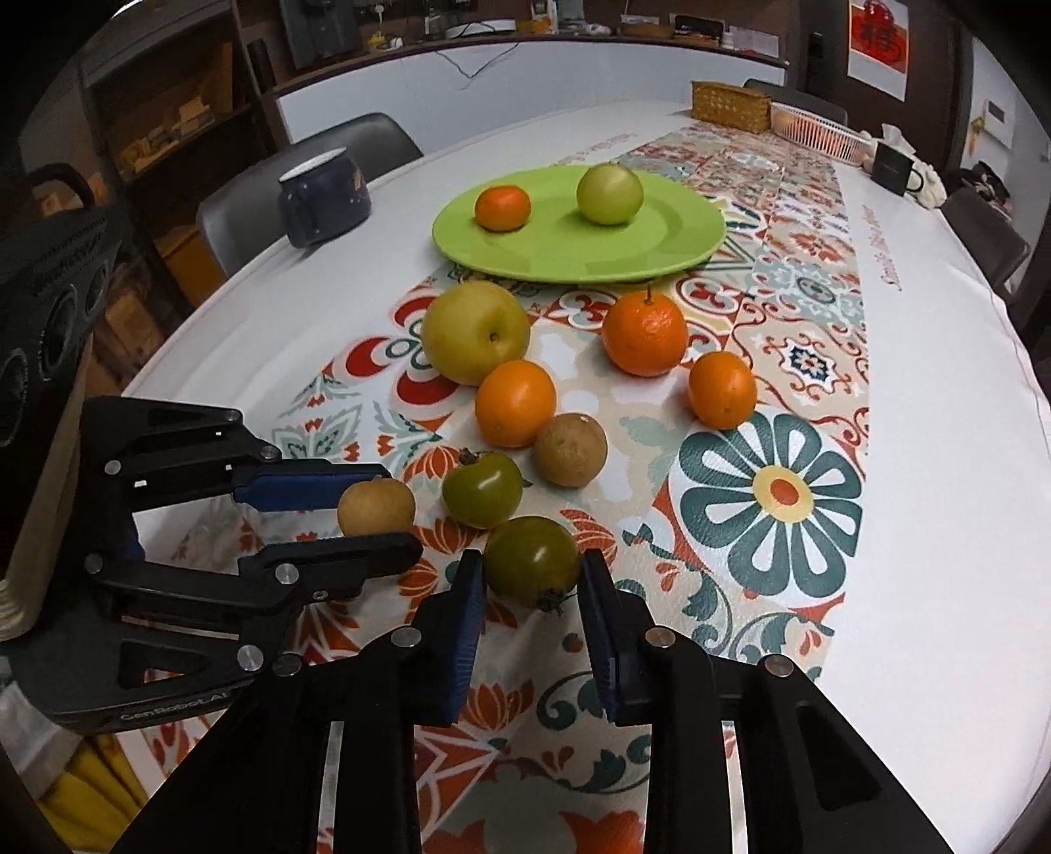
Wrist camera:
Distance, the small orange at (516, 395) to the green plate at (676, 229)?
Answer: 20.3 cm
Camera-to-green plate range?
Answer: 25.0 cm
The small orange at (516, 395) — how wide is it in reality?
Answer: 3.2 cm
